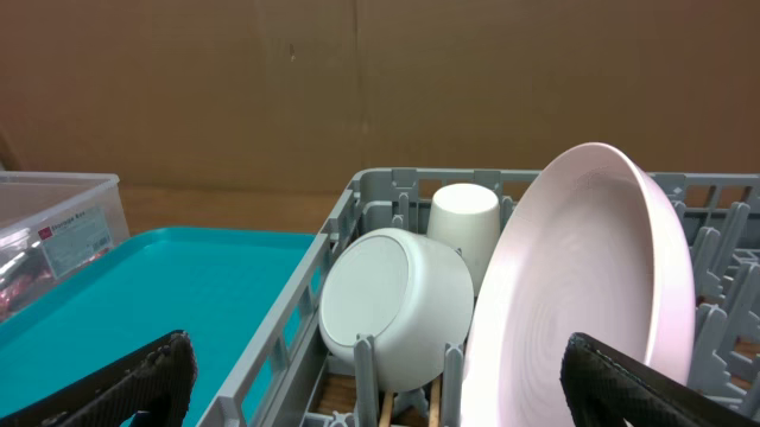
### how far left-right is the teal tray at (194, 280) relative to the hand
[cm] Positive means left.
+21.2

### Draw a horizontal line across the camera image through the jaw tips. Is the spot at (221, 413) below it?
Yes.

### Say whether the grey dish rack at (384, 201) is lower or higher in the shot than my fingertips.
Higher.

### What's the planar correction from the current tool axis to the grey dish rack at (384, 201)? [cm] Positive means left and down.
(-0.7, +11.2)

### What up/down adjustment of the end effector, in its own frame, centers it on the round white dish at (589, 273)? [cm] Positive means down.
+4.7

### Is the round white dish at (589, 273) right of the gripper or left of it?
right

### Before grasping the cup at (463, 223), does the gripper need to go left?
No.

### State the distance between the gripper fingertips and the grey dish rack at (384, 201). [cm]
37.9

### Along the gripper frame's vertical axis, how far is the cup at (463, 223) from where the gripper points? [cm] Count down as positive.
+6.9

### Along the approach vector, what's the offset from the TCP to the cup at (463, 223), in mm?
214

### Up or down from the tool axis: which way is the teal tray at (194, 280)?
down

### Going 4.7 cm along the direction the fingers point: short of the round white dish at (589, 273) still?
Yes.

